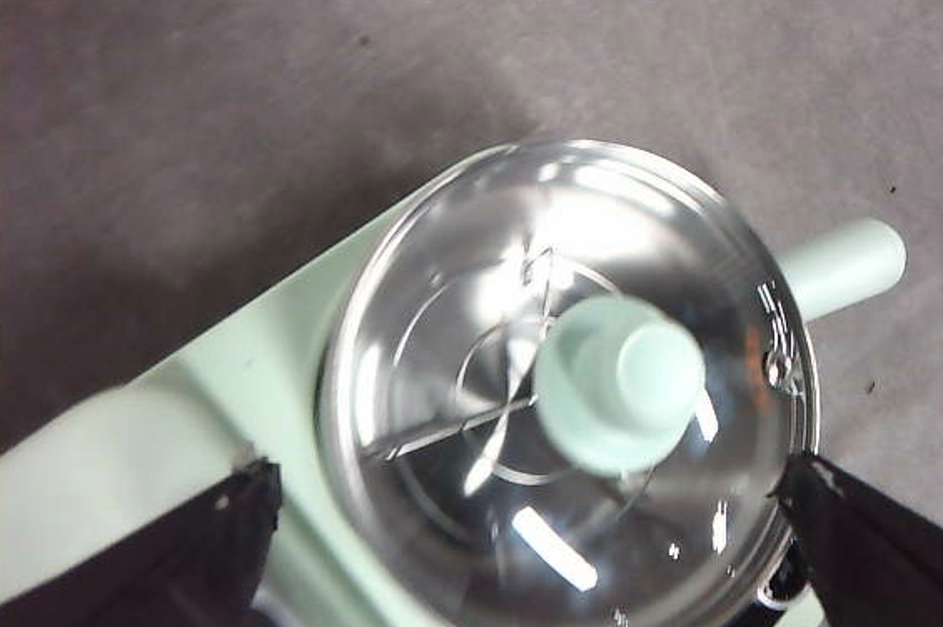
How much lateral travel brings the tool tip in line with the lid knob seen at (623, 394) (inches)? Right by 0.8 in.
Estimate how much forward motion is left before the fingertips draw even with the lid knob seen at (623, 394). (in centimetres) 6.3 cm.
